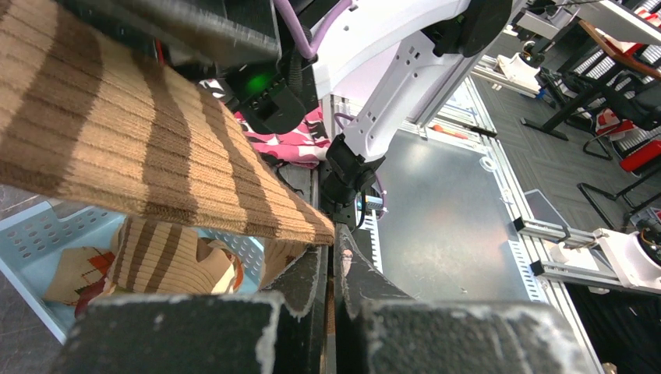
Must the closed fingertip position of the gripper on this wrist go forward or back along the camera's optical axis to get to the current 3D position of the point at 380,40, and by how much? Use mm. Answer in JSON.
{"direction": "forward", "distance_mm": 149}

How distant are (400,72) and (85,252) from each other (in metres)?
0.461

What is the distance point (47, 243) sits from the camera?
0.402 metres

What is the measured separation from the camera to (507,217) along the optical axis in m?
0.812

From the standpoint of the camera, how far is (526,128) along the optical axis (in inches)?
118.78

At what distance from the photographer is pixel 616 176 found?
3.157 metres

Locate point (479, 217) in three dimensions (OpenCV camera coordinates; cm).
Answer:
(33.1, 6.8, 77.3)

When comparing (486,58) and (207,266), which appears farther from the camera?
(486,58)

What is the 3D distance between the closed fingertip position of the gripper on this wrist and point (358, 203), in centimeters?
50.8

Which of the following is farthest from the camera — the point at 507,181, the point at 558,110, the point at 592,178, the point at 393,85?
the point at 558,110

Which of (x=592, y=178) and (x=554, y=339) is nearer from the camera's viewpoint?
(x=554, y=339)

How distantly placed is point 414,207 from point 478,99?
63.8 cm

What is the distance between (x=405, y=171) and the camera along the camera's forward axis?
2.525 feet

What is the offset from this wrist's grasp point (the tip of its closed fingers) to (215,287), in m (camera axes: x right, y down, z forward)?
(-0.129, 0.090, 0.216)

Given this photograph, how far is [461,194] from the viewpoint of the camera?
79.8cm

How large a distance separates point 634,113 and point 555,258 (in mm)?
3348

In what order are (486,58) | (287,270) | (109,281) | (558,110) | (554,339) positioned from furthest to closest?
(558,110) > (486,58) > (109,281) > (287,270) > (554,339)

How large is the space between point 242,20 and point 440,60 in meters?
0.333

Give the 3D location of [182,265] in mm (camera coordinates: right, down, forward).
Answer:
(-158, 79, 344)

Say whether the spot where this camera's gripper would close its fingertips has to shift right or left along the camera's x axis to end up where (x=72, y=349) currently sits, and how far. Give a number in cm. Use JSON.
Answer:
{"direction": "left", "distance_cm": 2.2}

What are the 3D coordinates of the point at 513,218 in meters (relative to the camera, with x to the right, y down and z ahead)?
(0.432, 0.074, 0.816)

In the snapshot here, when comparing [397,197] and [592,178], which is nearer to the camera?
[397,197]

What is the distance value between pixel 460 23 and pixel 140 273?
41.2cm

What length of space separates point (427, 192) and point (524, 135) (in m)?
2.645

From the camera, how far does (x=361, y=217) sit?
2.040 feet

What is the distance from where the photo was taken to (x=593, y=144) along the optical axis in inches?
134.23

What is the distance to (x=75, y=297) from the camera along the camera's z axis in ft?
1.289
